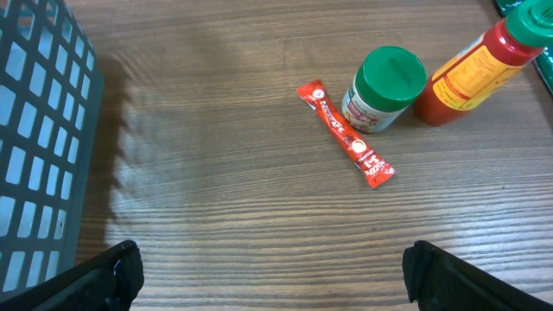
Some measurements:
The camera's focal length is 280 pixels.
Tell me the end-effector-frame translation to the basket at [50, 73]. Left by 19.7 centimeters, up by 3.0 centimeters, forward by 17.7 centimeters.
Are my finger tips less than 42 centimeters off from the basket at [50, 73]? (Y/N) Y.
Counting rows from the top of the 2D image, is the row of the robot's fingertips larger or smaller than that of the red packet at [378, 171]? Larger.
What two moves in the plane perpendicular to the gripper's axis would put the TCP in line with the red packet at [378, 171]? Right by 11.8 centimeters, down by 8.6 centimeters.
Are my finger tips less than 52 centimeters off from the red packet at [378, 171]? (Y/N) Y.
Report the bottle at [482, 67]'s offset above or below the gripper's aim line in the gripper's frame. Up by 3.2 centimeters.
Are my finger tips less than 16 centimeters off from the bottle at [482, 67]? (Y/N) N.
